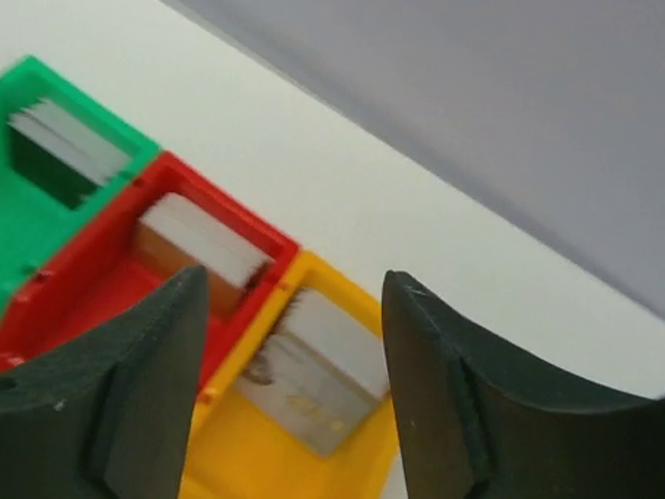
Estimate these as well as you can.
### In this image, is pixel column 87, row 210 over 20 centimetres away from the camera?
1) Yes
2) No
1

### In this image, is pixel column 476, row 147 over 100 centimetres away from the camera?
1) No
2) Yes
1

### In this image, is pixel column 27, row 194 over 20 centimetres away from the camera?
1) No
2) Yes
2

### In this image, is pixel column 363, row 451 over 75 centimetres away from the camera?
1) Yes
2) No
2

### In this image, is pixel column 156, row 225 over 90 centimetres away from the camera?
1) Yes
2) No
2

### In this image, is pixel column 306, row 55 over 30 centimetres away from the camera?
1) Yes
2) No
1

